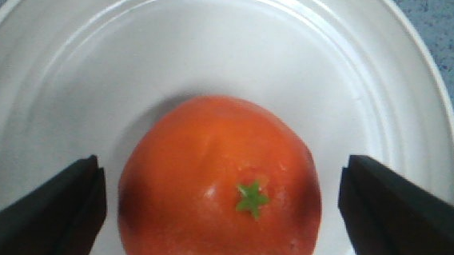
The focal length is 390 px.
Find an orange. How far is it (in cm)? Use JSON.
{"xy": [220, 206], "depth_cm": 11.0}
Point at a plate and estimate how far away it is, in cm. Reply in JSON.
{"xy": [167, 10], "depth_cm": 17.5}
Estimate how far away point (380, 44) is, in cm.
18.1
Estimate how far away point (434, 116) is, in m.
0.172
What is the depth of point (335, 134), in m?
0.184
